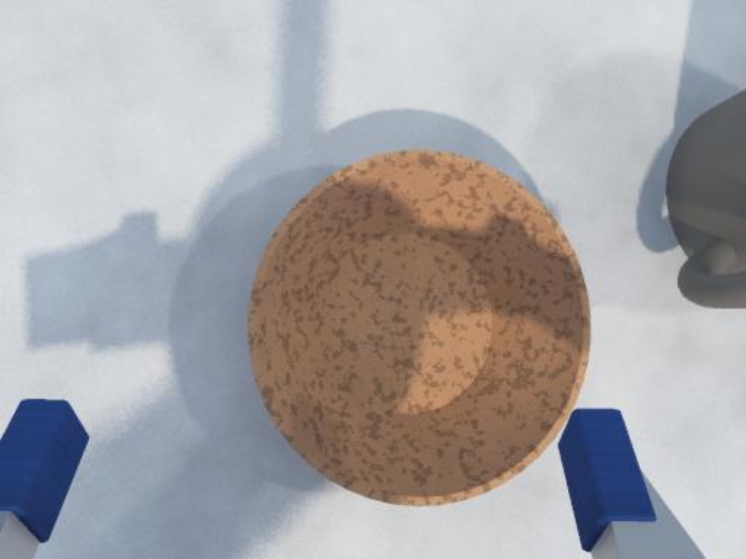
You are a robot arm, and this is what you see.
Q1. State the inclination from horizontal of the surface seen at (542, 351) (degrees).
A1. 55

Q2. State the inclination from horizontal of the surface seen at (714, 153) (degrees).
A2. 86

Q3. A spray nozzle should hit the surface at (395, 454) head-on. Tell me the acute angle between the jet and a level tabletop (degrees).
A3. 35

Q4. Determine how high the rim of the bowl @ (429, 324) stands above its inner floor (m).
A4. 0.026

